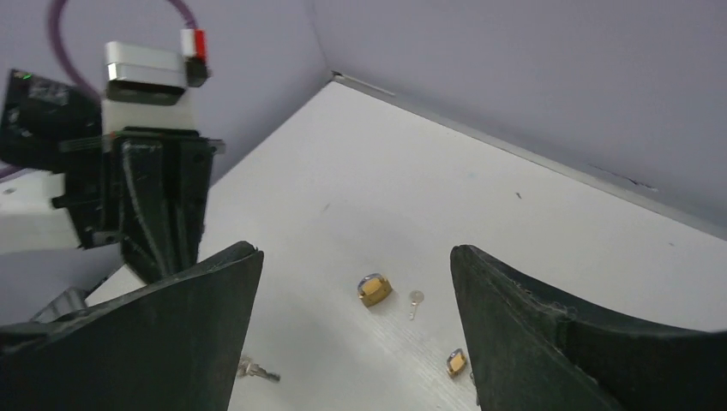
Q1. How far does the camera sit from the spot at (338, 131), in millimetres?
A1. 785 millimetres

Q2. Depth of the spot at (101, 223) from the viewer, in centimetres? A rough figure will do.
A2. 27 centimetres

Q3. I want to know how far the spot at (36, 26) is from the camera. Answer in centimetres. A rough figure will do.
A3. 52 centimetres

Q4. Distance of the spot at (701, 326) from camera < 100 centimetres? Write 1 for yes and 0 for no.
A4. 1

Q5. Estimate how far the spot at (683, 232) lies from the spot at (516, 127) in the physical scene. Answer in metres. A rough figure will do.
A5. 0.27 metres

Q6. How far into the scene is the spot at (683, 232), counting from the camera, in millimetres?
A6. 487 millimetres

